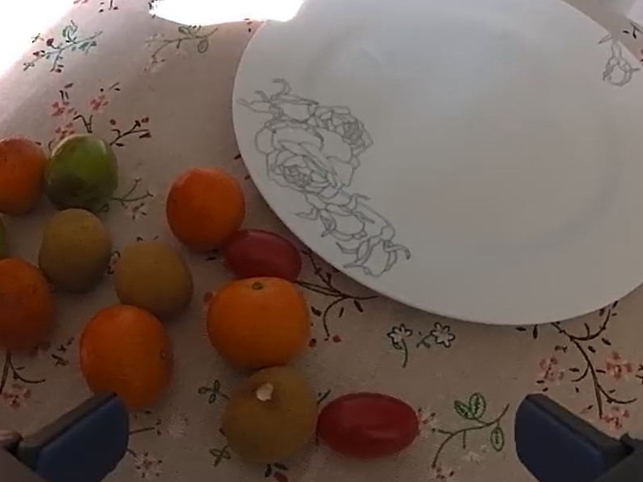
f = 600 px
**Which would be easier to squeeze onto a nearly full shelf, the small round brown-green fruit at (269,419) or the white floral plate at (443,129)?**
the small round brown-green fruit

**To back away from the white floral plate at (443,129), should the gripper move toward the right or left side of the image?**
left

